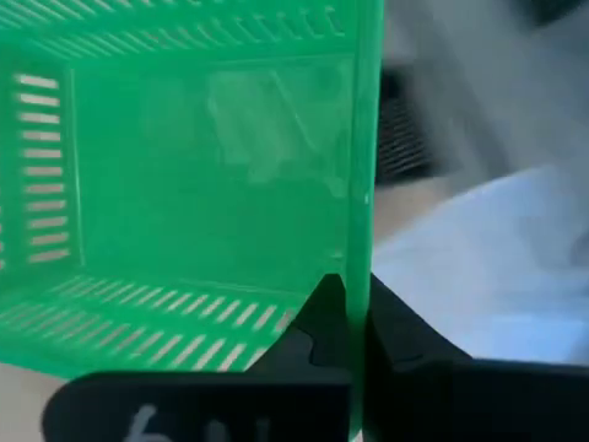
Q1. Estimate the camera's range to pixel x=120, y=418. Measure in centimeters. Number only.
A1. 3.4

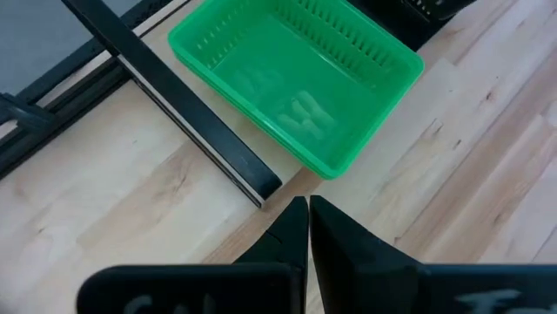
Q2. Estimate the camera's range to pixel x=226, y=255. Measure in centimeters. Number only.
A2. 27.7

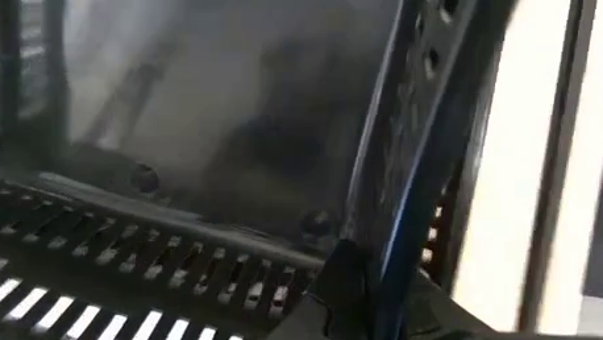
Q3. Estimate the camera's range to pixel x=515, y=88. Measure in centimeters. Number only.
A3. 17.4

